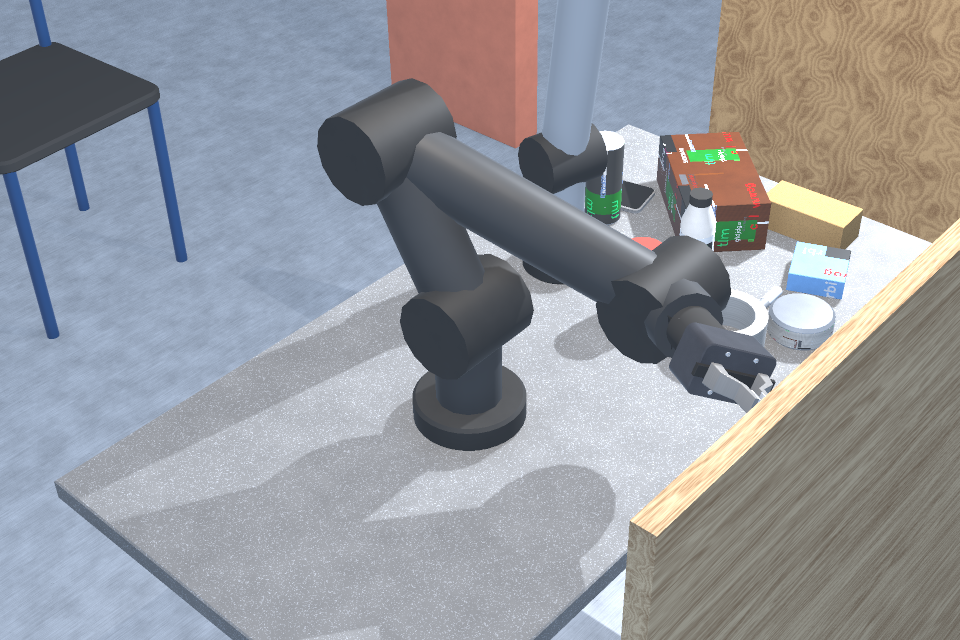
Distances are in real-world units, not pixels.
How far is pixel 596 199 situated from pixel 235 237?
5.181ft

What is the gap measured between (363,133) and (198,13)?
10.405ft

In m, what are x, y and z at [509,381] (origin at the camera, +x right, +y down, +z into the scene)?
(0.036, 0.075, 1.600)

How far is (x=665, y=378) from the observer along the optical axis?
5.425 ft

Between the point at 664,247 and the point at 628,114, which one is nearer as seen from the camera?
the point at 664,247

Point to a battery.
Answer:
[771,296]

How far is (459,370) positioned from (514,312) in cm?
9.2

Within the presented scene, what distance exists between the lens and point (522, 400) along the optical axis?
5.158ft

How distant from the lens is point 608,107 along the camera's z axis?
148.83 inches

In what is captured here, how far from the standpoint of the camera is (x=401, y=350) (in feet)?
5.601

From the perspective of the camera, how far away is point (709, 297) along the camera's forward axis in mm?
1408

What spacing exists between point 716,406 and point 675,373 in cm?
28.7

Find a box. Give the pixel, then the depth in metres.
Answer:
(722, 176), 1.886 metres

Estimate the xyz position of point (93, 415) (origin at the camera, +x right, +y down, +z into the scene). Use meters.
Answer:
(-0.810, 0.200, 2.751)

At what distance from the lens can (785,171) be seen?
7.695 ft

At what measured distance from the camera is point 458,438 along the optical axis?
5.045 ft

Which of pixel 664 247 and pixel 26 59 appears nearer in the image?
pixel 664 247

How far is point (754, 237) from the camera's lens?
1.862m
